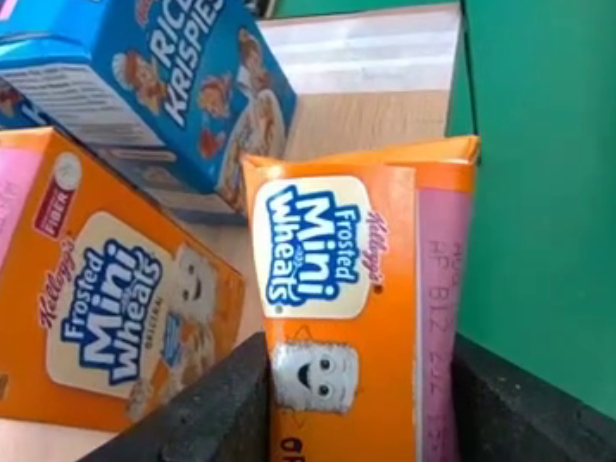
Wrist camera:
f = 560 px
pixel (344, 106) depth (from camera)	26.5 centimeters.
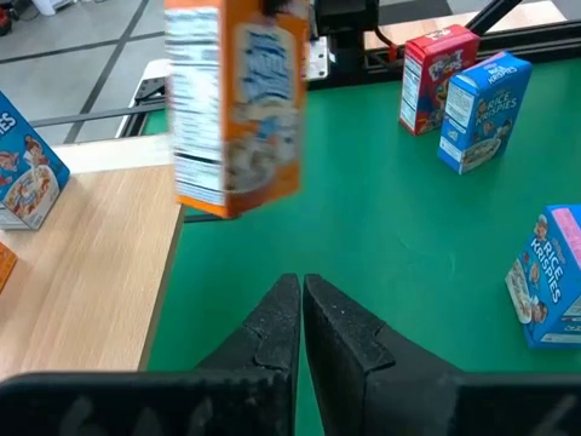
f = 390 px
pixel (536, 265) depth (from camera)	33.7 centimeters.
